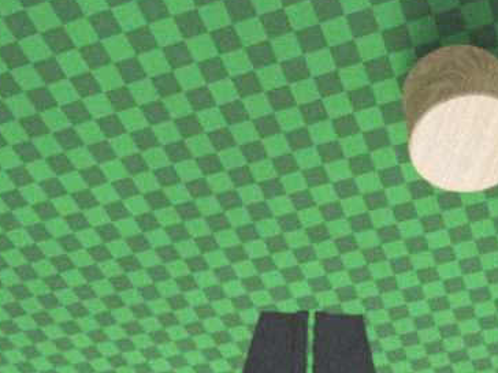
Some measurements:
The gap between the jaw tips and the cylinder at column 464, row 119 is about 142 mm.
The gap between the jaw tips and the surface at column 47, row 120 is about 219 mm.
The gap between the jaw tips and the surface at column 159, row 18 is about 183 mm.
